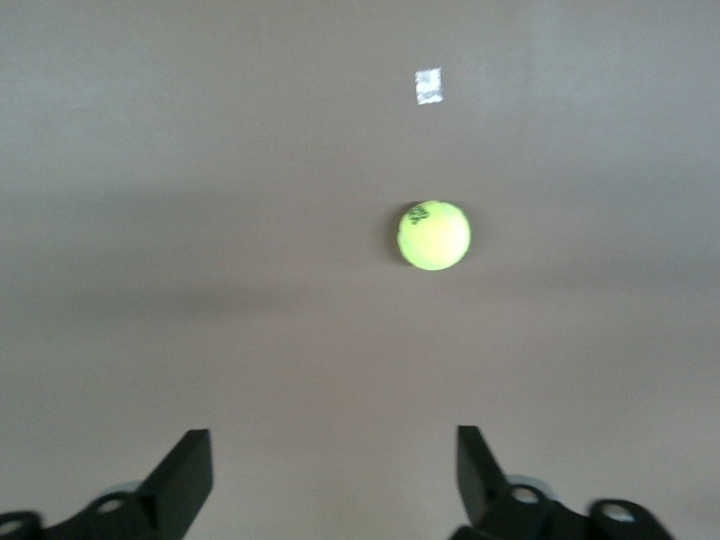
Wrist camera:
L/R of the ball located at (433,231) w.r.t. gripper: right
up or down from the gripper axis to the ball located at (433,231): up
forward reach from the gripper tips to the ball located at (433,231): 25.5 centimetres
